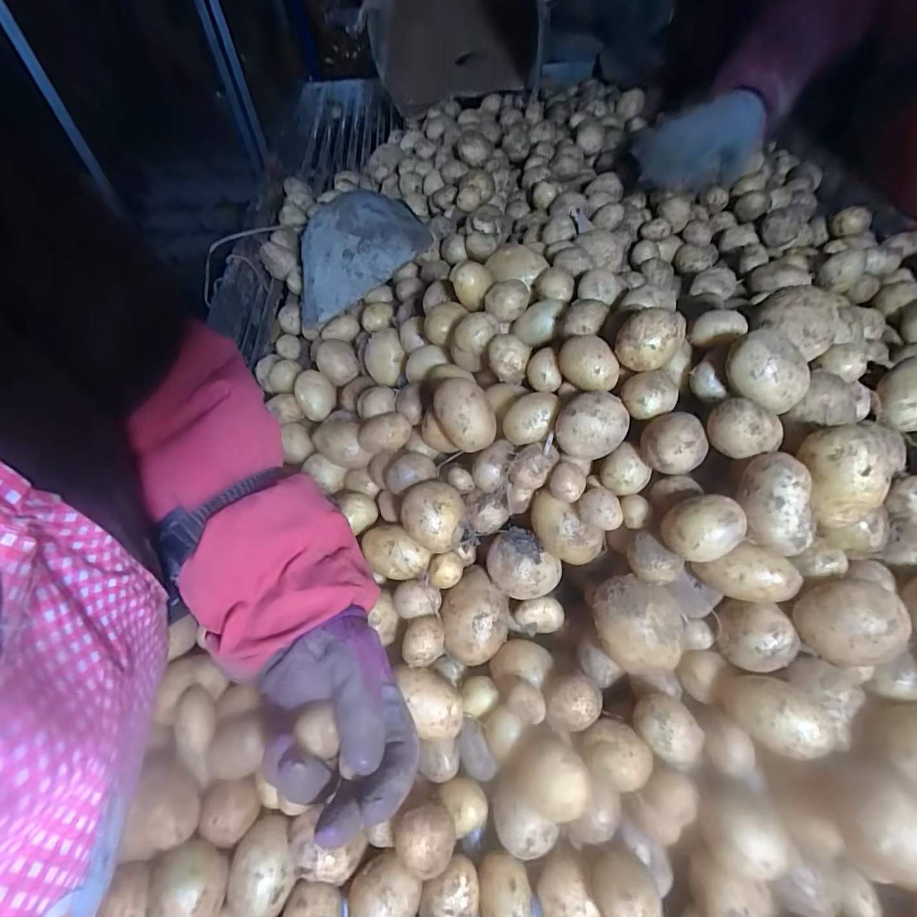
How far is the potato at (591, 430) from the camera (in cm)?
32.9
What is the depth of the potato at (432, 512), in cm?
37.2
